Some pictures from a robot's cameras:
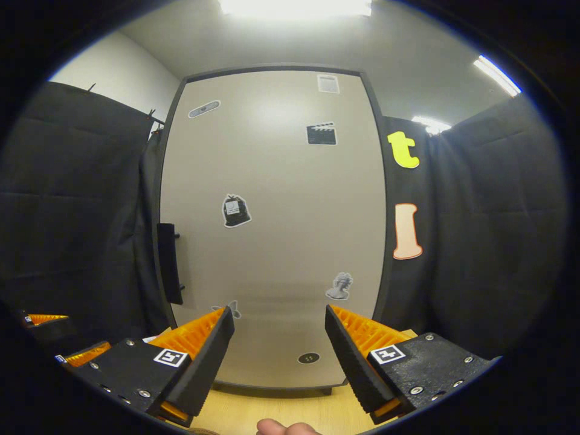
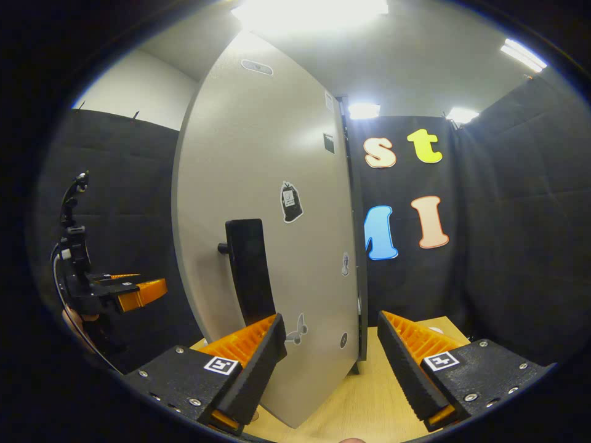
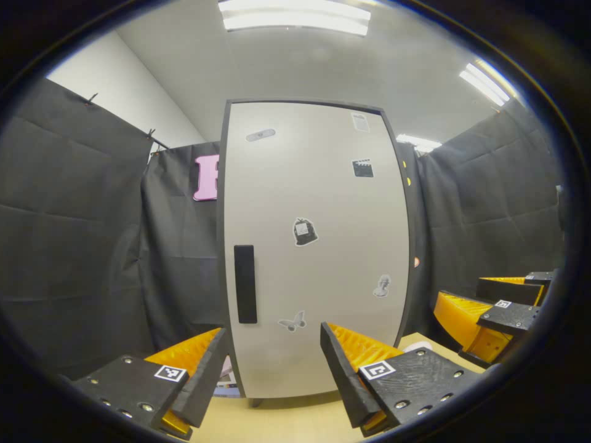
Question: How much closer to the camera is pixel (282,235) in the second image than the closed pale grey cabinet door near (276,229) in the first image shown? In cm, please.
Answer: 8 cm

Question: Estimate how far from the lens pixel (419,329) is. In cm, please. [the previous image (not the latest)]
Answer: Roughly 9 cm

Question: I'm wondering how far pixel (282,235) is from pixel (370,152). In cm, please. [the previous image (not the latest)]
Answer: Roughly 104 cm

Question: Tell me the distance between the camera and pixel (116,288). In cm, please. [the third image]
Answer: Roughly 62 cm

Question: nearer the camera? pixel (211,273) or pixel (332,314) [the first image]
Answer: Pixel (332,314)

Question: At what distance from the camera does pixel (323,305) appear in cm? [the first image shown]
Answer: Roughly 29 cm

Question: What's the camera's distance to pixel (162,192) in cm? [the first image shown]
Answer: Roughly 29 cm

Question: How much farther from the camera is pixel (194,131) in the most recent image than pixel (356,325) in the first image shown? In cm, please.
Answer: 224 cm

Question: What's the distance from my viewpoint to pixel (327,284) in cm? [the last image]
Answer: Roughly 34 cm

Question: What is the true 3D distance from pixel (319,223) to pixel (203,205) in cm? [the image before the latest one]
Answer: Roughly 18 cm

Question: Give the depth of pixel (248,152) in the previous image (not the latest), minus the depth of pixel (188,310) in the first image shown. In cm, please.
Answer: -11 cm

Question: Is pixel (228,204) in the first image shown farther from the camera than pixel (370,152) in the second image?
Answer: Nope

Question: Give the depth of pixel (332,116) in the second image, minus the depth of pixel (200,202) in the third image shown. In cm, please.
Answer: -66 cm

